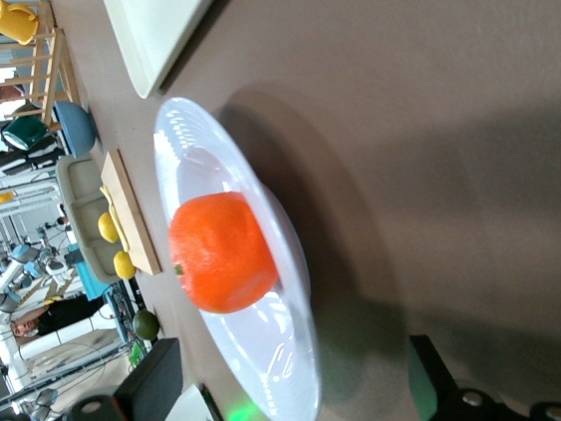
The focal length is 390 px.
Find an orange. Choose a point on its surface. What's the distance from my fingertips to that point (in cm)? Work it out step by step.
Where the fingertips would meet: pixel (295, 341), depth ≈ 16.4 cm
Orange: pixel (221, 251), depth ≈ 20.6 cm
Forward = object depth - fingertip depth = 20.6 - 16.4 = 4.2 cm
Right of the fingertips ≈ -4.2 cm
Down from the fingertips ≈ -3.3 cm
Distance = √(forward² + right² + down²) = √(4.2² + (-4.2)² + (-3.3)²) = 6.8 cm
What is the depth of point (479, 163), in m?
0.117
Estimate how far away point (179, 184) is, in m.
0.290
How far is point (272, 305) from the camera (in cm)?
26.6
